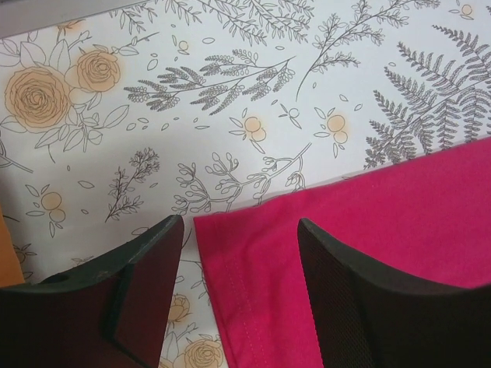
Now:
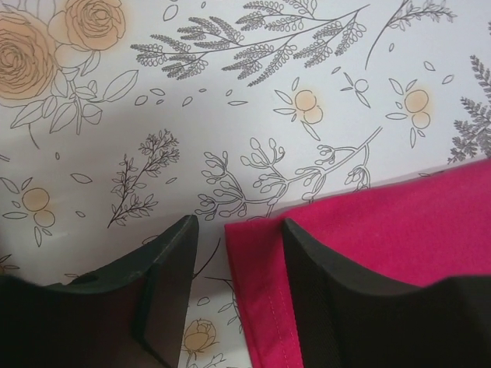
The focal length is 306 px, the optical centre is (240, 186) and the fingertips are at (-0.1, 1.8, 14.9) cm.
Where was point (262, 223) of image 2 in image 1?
[223, 217]
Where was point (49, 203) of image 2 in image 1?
[61, 203]
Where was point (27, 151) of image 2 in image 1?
[46, 165]
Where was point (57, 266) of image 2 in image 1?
[66, 252]
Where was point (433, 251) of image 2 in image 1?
[357, 238]
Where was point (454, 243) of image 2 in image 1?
[372, 231]
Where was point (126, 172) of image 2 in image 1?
[119, 179]
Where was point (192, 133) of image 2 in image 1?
[169, 150]
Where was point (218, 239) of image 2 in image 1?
[190, 229]
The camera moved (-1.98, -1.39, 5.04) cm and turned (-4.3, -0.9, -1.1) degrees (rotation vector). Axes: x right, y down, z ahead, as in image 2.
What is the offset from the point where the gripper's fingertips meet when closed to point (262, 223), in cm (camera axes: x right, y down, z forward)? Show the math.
Same point in image 1: (223, 217)
Lens distortion: small
With the camera's turn undone = (223, 217) rotated by (4.3, 0.9, 1.1) degrees = (228, 194)
Disparity in x = 228 - 262 = -34 px
Pixels from centre = 228 - 240 = -12 px
Depth = (focal length * move right - pixels from centre * move ahead) / disparity = (306 * (-1.98) - (-12) * 5.04) / (-34) = (-605.88 - (-60.48)) / (-34) = -545.4 / (-34) = 16.0 cm
Right of the camera = (x - centre x) * depth / focal length = (262 - 240) * 16.0 / 306 = 1.2 cm
Down from the camera = (y - centre y) * depth / focal length = (223 - 186) * 16.0 / 306 = 1.9 cm
Offset = (right, down, depth) - fingertips = (1.2, 1.9, 16.0) - (-0.1, 1.8, 14.9) = (1.3, 0.1, 1.1) cm
Between the fingers? maybe
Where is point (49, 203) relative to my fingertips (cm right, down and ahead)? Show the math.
Same point in image 1: (61, 203)
Lens distortion: small
With the camera's turn undone = (61, 203) rotated by (4.3, 0.9, 1.1) degrees = (67, 177)
Disparity in y = 177 - 203 = -26 px
Pixels from centre = 177 - 186 = -9 px
Depth = (focal length * move down - pixels from centre * move ahead) / disparity = (306 * (-1.39) - (-9) * 5.04) / (-26) = (-425.34 - (-45.36)) / (-26) = -379.98 / (-26) = 14.6 cm
Right of the camera = (x - centre x) * depth / focal length = (49 - 240) * 14.6 / 306 = -9.1 cm
Down from the camera = (y - centre y) * depth / focal length = (203 - 186) * 14.6 / 306 = 0.8 cm
Offset = (right, down, depth) - fingertips = (-9.1, 0.8, 14.6) - (-0.1, 1.8, 14.9) = (-9.0, -1.0, -0.3) cm
Between the fingers? no
